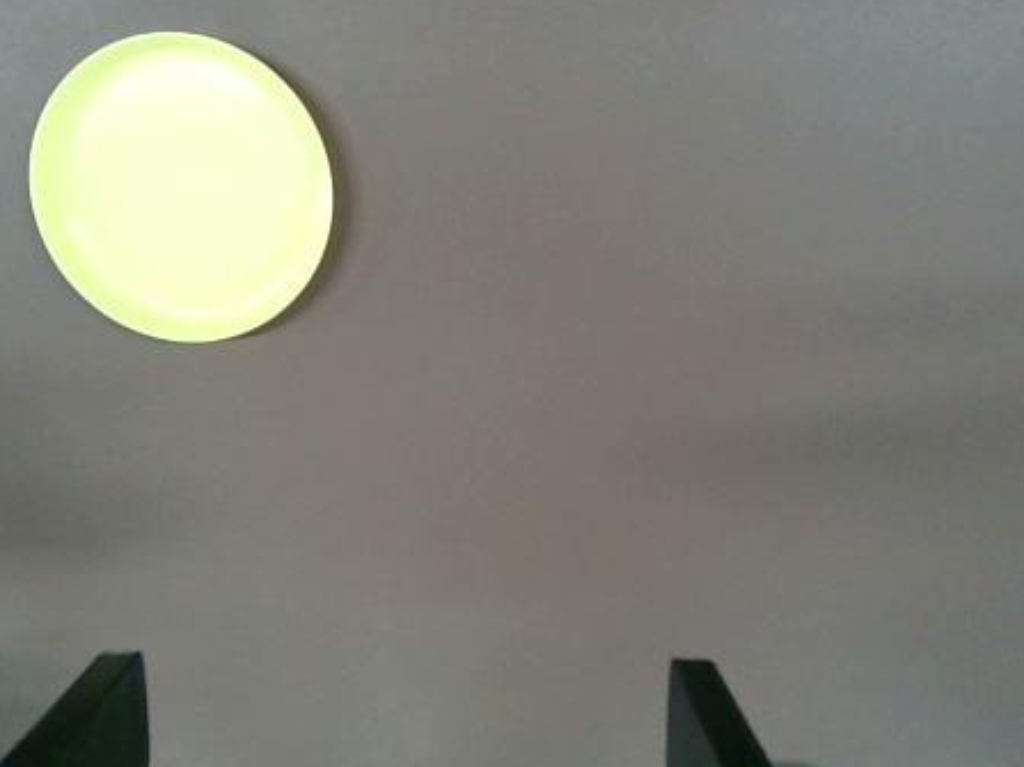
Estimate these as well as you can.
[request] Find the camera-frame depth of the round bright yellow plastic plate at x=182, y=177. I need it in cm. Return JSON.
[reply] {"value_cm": 54.2}
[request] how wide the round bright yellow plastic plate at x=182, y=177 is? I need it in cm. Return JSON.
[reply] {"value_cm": 18.2}
